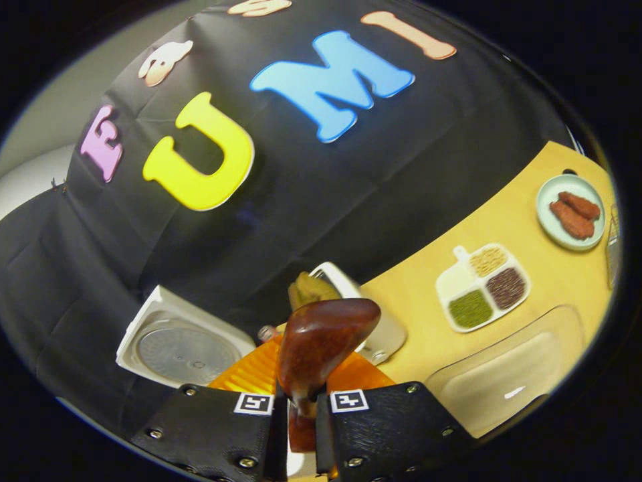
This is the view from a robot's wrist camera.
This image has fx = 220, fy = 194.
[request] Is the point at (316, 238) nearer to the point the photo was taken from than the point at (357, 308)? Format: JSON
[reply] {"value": false}
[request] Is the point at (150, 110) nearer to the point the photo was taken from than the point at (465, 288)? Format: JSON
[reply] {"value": false}
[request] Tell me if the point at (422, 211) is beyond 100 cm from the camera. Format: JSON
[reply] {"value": false}
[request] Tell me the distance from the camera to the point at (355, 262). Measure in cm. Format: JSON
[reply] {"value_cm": 58.2}
